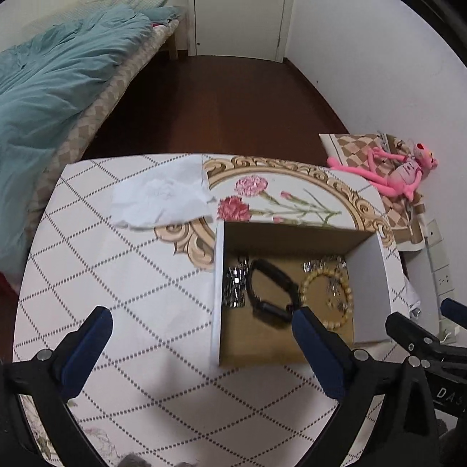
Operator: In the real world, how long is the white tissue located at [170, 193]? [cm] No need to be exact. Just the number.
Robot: 13
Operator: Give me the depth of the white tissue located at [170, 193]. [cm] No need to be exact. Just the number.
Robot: 27
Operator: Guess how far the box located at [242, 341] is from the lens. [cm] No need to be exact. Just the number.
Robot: 21
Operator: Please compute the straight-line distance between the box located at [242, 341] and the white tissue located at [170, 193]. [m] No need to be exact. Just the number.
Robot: 0.19
